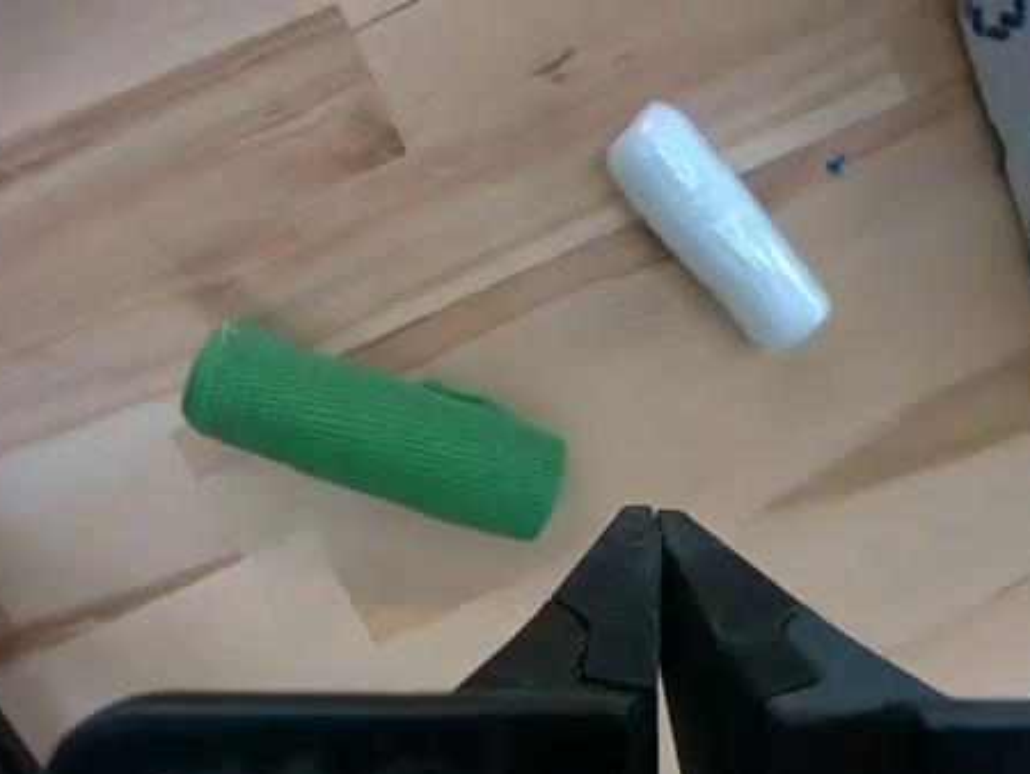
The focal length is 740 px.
Does the white tube at [719, 225] measure under 4 centimeters across? Write 1 for yes and 0 for no. -> 1
Relative to the photo, should the white tube at [719, 225] be pushed down or up so it arrives at the green tube at [371, 431]? -> down
Toward which side of the frame must the green tube at [371, 431] be moved to get to the white tube at [719, 225]? Say left or right. -> right
